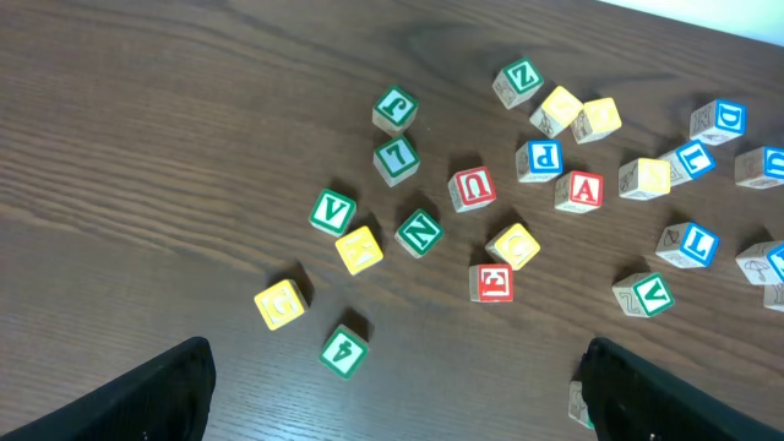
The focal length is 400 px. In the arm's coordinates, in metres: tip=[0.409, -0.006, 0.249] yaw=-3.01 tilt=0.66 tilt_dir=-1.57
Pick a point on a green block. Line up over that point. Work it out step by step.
Green block: at (346, 350)
Where the gripper would land: (364, 318)
Error right in the image ≈ -0.015 m
Error up in the image ≈ -0.024 m
Image right, in the arm's axes = (cos(yaw), sin(yaw)) = (cos(-3.01), sin(-3.01)) = (-0.991, -0.131)
Image up, in the arm's axes = (-sin(yaw), cos(yaw)) = (0.131, -0.991)
Move = error right · image right + error up · image up = -0.015 · (-0.991, -0.131) + (-0.024) · (0.131, -0.991) = (0.012, 0.026) m
Target = tip + move = (0.409, -0.006) + (0.012, 0.026) = (0.421, 0.020) m
Distance to move = √(0.012² + 0.026²) = 0.029 m
Lined up already (within 0.02 m)? 0.029 ≥ 0.02, so no
